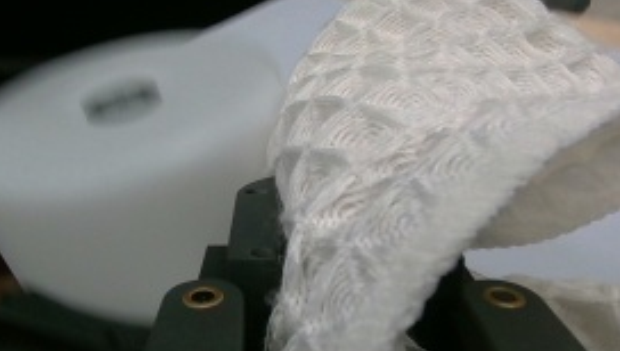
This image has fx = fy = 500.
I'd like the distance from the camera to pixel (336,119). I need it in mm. 88
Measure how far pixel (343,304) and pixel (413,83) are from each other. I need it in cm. 4.1
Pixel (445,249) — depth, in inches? 2.6
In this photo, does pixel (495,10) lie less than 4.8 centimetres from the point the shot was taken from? no
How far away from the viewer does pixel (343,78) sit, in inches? 3.6
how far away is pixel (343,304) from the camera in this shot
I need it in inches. 2.6
